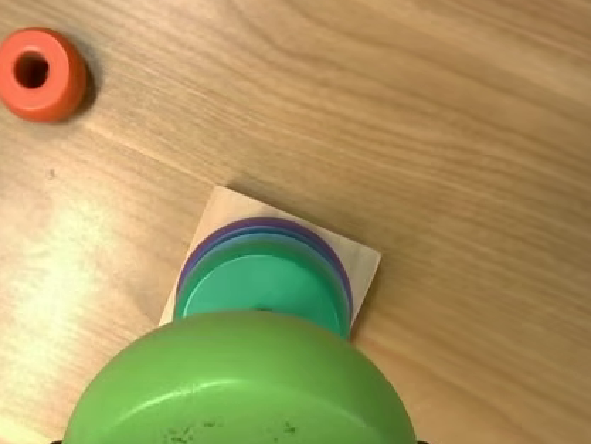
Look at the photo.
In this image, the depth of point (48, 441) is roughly 26.8cm.
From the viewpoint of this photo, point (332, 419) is 7.2cm away.
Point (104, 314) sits 27.0cm from the camera.
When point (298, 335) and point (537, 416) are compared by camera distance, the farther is point (537, 416).
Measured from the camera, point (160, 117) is 27.1cm away.
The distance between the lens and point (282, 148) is 27.3cm.
